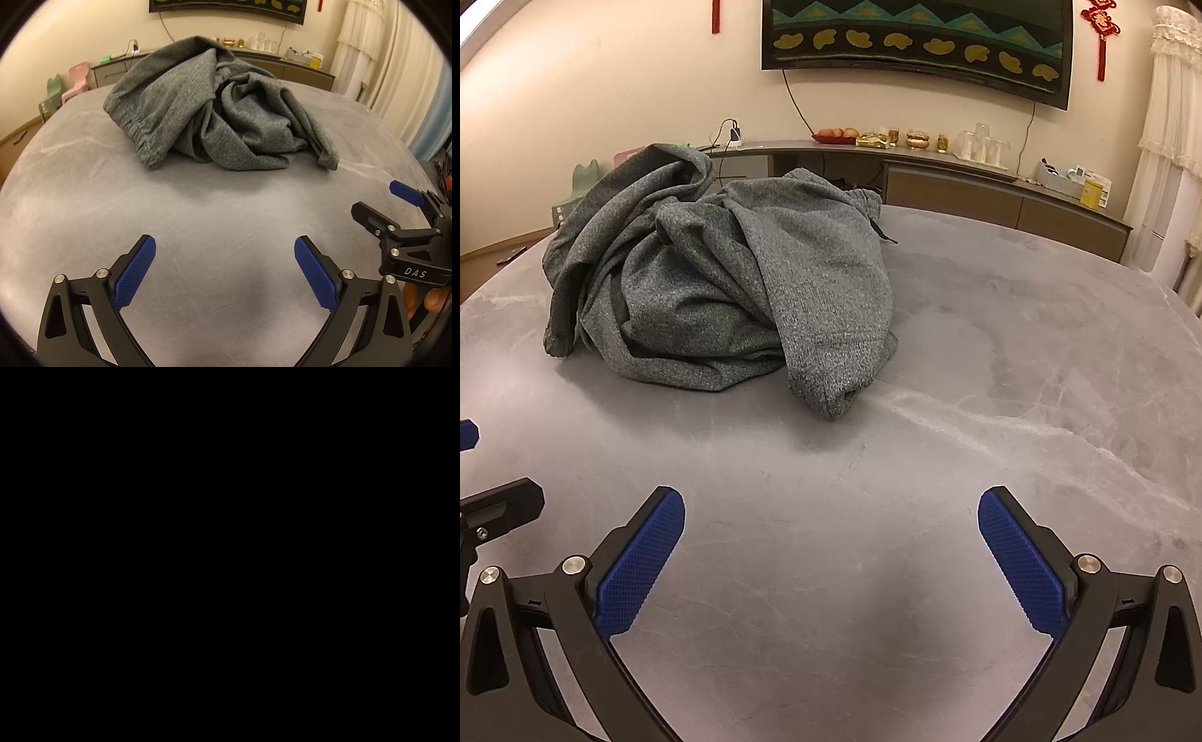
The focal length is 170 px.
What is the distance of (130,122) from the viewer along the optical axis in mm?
194

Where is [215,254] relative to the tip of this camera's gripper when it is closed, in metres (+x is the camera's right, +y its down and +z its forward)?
(-0.006, 0.021, 0.007)

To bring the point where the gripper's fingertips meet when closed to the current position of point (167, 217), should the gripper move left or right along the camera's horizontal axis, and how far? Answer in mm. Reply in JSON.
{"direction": "left", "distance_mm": 51}

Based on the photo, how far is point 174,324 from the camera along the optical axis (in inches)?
3.79

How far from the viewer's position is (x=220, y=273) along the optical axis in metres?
0.127

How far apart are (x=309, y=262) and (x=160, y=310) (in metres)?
0.111

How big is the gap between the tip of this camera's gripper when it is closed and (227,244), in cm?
2.0

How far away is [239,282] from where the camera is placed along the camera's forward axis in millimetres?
123

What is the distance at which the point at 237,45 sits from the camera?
1264 millimetres

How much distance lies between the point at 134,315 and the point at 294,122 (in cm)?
25.6

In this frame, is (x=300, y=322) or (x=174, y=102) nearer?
(x=300, y=322)

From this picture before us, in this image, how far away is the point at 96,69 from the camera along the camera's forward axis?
3.201 feet

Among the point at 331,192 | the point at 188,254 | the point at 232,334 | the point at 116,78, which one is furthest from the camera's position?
the point at 116,78

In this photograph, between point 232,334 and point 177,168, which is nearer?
point 232,334

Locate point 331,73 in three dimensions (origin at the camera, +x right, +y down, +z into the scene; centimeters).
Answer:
(119.3, -126.4, 132.5)

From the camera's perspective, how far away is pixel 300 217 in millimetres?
165

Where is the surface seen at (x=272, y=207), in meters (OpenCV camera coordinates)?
(0.051, 0.021, 0.171)

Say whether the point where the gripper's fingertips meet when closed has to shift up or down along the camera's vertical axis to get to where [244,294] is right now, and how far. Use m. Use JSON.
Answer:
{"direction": "down", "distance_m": 0.049}

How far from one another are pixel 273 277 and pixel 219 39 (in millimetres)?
1838

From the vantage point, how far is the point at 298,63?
122.9 centimetres

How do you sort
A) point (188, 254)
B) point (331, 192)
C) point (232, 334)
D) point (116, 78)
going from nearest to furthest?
point (232, 334) → point (188, 254) → point (331, 192) → point (116, 78)

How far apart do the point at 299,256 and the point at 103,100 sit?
51.4cm

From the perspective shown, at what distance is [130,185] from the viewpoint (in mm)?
175

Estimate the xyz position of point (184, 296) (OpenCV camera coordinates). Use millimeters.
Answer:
(-29, 84, 112)

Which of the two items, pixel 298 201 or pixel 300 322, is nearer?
pixel 300 322

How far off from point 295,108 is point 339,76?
6.164 ft

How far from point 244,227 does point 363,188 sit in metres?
0.205
